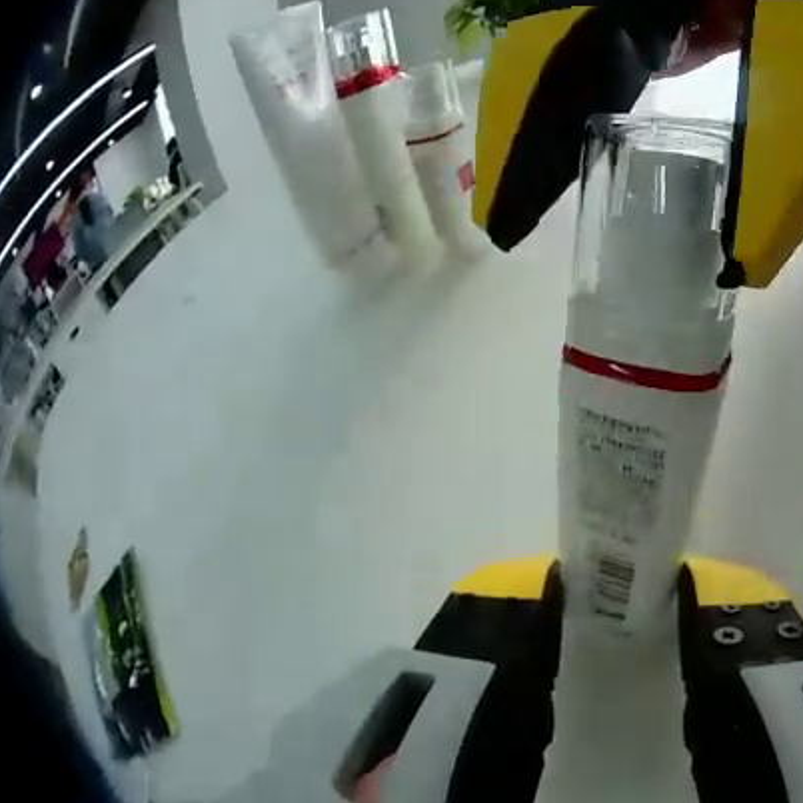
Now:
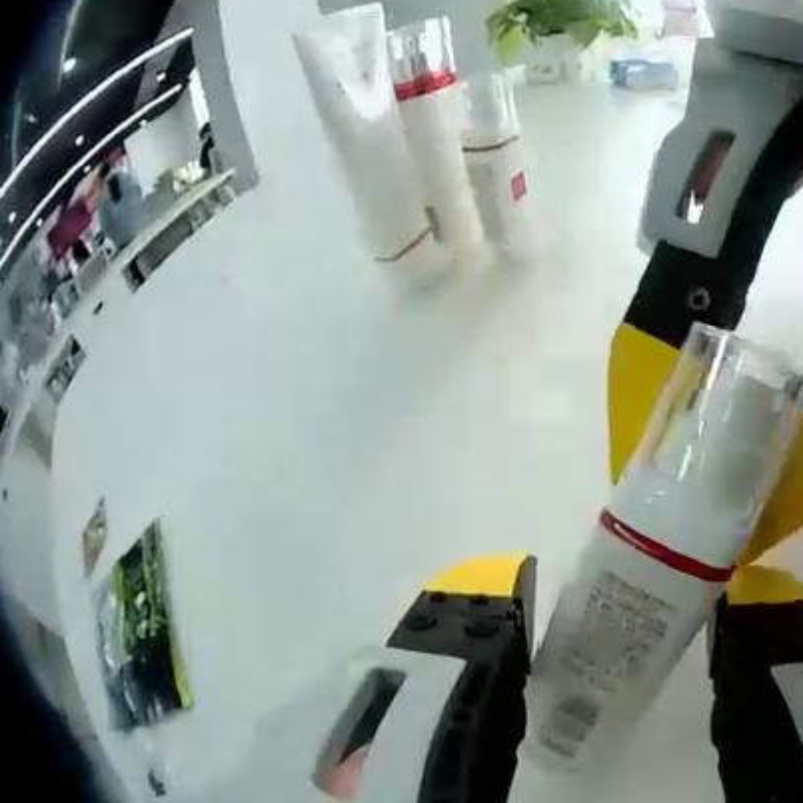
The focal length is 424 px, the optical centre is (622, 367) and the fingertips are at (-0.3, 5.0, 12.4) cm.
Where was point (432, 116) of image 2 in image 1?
[375, 111]
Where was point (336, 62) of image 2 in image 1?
[273, 62]
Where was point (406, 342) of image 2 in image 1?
[360, 344]
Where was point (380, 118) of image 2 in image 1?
[320, 116]
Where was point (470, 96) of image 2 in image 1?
[412, 87]
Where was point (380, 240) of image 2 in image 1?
[326, 240]
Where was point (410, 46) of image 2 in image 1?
[351, 42]
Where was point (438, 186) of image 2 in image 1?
[385, 182]
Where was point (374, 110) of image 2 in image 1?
[314, 108]
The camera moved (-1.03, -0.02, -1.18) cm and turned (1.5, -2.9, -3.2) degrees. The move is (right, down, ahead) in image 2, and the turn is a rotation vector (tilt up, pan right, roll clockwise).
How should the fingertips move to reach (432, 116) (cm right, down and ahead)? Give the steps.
In image 1: (375, 111)
Lens distortion: too large to triangulate
Depth by eye ≈ 19.7 cm
Right of the camera ≈ -11.1 cm
Down from the camera ≈ -14.6 cm
From the fingertips = (right, down, depth) - fingertips = (-11.1, -14.6, 19.7) - (-0.3, 5.0, 12.4) = (-10.8, -19.6, 7.3) cm
Between the fingers? no
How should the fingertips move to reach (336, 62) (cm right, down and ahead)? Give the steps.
In image 1: (273, 62)
Lens distortion: too large to triangulate
Depth by eye ≈ 13.0 cm
Right of the camera ≈ -14.1 cm
Down from the camera ≈ -15.0 cm
From the fingertips = (right, down, depth) - fingertips = (-14.1, -15.0, 13.0) - (-0.3, 5.0, 12.4) = (-13.8, -20.0, 0.6) cm
Between the fingers? no
